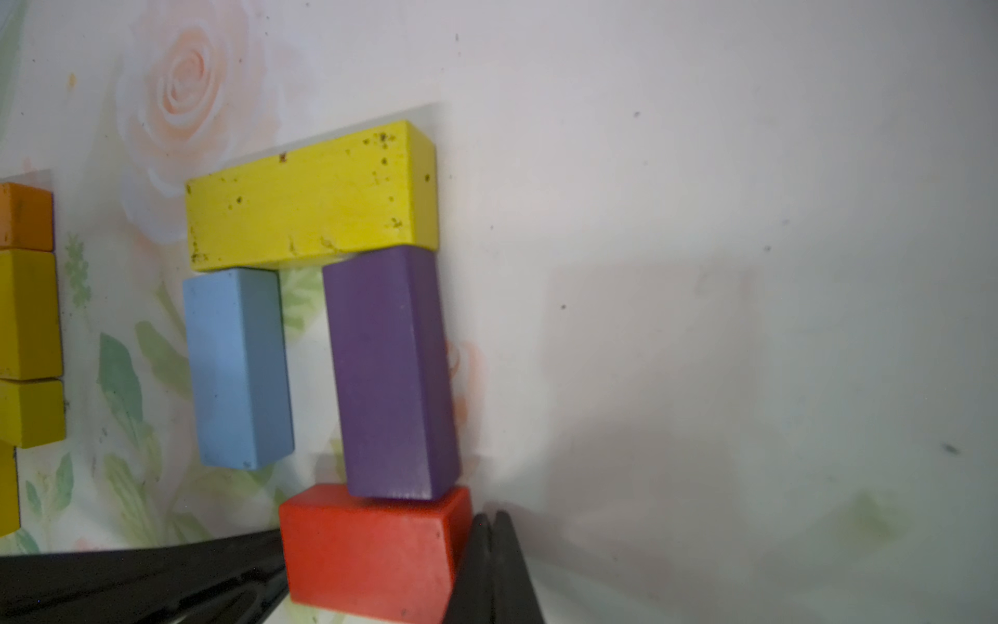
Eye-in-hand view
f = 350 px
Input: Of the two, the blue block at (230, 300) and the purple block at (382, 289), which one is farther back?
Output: The blue block
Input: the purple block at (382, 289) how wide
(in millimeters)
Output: 31 millimetres
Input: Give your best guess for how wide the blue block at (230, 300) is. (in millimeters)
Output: 32 millimetres
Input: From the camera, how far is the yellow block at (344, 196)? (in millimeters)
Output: 94 millimetres
